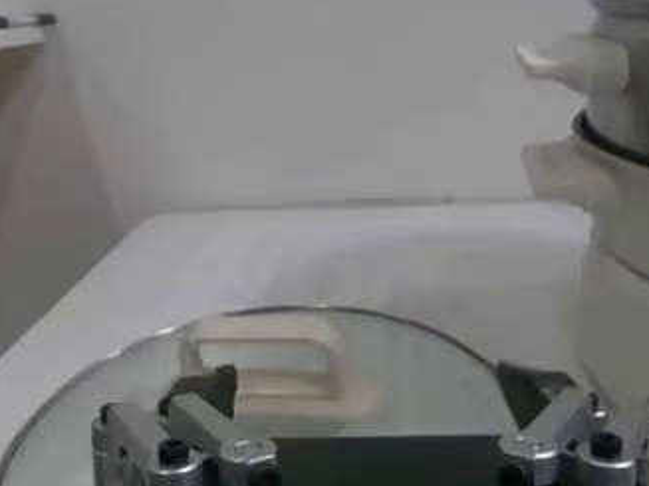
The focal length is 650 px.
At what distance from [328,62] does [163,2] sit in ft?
0.582

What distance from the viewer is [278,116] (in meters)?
0.686

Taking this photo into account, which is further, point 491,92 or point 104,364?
point 491,92

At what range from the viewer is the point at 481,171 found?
26.98 inches

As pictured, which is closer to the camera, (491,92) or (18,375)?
(18,375)

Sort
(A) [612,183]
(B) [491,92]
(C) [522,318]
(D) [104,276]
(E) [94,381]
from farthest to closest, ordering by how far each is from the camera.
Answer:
1. (B) [491,92]
2. (D) [104,276]
3. (C) [522,318]
4. (E) [94,381]
5. (A) [612,183]

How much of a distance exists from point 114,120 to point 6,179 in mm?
152

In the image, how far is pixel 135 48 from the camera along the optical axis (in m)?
0.676

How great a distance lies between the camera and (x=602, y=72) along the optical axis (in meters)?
0.298

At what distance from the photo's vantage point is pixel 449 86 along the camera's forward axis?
2.149ft

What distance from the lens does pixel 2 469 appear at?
0.352 m

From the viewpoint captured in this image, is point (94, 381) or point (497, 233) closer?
point (94, 381)

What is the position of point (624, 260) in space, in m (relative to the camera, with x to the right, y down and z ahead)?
(0.151, 0.009, 0.324)

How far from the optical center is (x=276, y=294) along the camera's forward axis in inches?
20.71

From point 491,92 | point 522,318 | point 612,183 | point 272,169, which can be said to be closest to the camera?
point 612,183

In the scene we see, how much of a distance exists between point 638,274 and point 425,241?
0.293 m

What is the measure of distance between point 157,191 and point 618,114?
0.534 m

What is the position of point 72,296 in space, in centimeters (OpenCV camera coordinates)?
(-21.0, 4.4, 54.9)

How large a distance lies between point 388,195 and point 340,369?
1.291 feet

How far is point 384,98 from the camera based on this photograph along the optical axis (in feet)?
2.188

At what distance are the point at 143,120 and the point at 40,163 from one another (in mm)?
135

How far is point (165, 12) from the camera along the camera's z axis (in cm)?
65.9

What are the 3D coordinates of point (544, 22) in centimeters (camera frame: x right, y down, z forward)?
(21.4, -21.4, 62.1)
